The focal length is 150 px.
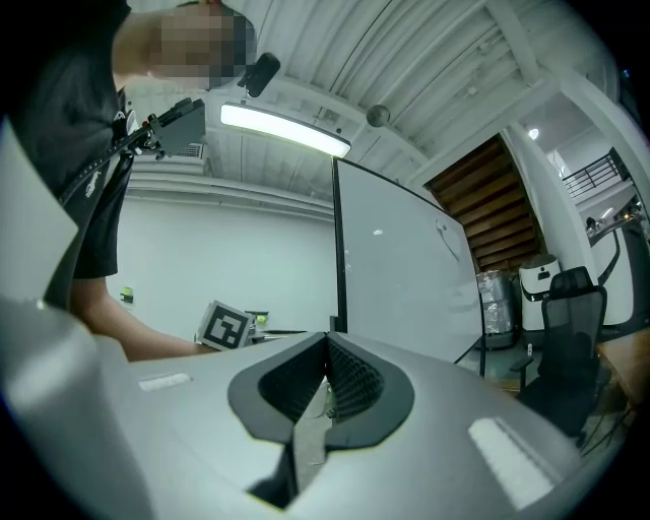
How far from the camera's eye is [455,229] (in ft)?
2.901

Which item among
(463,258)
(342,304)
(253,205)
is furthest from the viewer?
(253,205)

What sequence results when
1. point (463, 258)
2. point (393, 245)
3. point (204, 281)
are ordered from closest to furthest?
point (393, 245) → point (463, 258) → point (204, 281)

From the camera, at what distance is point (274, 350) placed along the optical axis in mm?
75

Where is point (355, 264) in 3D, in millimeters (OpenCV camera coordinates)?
(83, 19, 427)

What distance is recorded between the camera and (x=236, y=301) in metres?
1.728

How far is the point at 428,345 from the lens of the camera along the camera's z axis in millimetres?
462

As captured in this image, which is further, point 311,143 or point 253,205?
point 253,205

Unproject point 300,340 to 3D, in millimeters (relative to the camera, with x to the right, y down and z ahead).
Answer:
(-17, 53, 90)

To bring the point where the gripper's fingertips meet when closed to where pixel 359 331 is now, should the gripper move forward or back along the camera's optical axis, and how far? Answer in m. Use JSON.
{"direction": "forward", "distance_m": 0.261}

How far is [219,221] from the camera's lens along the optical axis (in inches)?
74.52

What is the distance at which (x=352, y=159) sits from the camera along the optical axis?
68.49 inches

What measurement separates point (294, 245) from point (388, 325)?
1.994 meters

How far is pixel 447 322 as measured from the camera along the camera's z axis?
0.552 meters

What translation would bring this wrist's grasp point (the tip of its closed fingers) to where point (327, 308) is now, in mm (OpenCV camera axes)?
(24, 685, 2075)

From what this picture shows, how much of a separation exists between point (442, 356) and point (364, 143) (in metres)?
2.008

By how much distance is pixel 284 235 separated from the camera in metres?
2.240

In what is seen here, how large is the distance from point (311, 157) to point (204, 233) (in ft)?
5.681

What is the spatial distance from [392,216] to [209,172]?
7.750 feet

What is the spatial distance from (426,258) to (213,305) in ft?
2.358

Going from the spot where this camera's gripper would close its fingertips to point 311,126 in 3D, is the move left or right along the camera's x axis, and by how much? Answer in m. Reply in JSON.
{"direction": "left", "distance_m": 0.119}

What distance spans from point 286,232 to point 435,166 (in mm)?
2175

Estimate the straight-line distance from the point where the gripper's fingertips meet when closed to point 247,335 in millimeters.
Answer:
141

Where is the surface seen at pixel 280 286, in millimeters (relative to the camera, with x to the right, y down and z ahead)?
(-616, 393, 2009)

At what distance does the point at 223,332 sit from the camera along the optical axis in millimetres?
173

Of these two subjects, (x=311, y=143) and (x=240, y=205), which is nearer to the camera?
(x=311, y=143)
